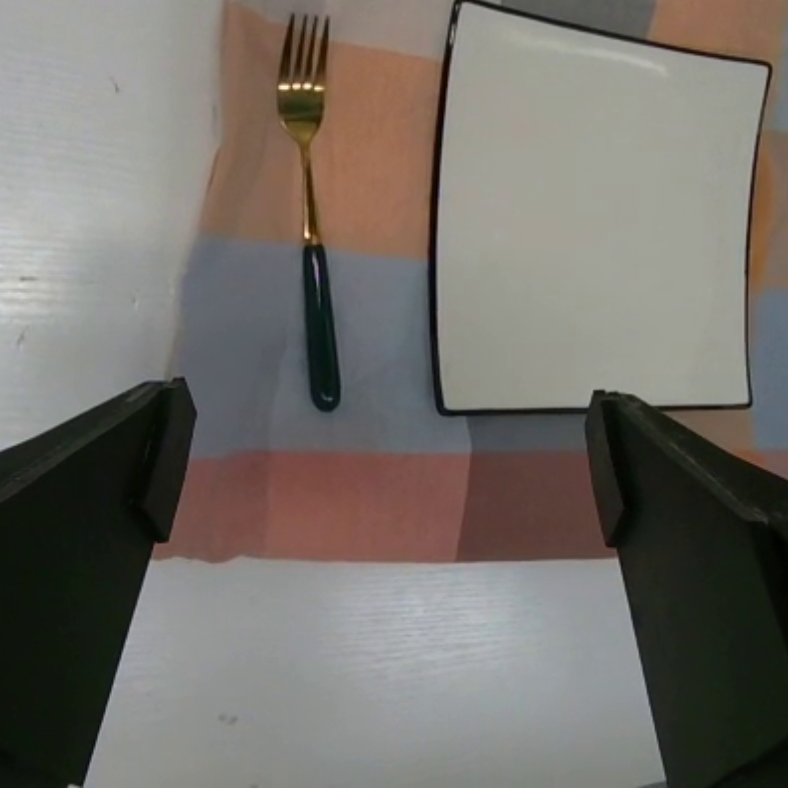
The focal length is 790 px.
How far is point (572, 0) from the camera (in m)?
0.42
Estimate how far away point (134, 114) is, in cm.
36.0
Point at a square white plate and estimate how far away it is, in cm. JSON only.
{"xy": [595, 162], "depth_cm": 43.8}
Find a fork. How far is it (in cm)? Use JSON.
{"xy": [303, 66], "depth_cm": 35.6}
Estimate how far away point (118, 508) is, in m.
0.12
